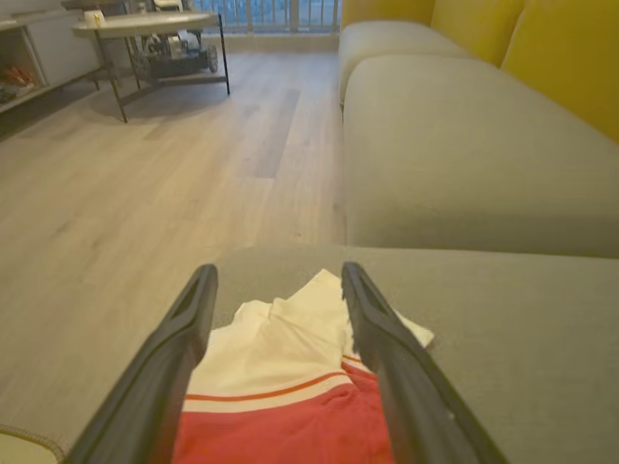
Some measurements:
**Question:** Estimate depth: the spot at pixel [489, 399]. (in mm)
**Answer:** ~243 mm

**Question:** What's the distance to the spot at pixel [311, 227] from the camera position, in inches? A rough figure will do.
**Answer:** ~40 in

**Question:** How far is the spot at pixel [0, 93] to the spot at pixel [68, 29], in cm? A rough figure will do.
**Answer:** ~62 cm

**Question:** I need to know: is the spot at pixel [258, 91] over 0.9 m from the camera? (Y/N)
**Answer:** Y

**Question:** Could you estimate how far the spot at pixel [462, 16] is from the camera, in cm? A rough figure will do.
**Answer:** ~174 cm

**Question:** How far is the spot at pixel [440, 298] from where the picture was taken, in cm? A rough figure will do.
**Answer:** ~33 cm

